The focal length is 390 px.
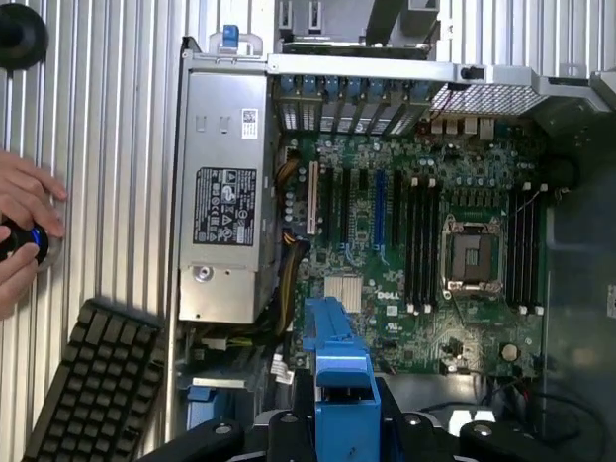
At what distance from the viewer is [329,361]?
0.113m

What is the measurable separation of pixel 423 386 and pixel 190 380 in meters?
0.292

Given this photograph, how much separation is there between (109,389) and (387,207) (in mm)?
395

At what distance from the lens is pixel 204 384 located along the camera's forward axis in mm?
331

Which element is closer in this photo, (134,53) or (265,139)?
(265,139)

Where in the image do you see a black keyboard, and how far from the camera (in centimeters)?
(94,393), 45.2 centimeters

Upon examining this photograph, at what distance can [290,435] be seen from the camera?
0.294 feet

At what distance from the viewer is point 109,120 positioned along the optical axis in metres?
0.493

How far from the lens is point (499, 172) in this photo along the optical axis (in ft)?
1.559

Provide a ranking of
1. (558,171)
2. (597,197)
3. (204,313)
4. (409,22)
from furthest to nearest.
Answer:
(409,22) > (558,171) > (597,197) > (204,313)

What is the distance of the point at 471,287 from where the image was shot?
0.467 metres

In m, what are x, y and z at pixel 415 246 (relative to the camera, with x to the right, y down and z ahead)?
(0.130, 0.019, 0.470)

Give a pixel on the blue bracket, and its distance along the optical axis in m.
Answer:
(340, 363), 0.113 m

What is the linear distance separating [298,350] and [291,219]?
15.9 centimetres

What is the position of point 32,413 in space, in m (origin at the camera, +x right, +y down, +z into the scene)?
(-0.352, 0.233, 0.489)

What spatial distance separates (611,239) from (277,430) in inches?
16.34

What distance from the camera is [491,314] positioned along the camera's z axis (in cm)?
47.0

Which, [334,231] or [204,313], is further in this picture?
[334,231]

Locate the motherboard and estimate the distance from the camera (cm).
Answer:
(419, 244), 47.0 cm

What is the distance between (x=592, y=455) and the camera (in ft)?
1.263
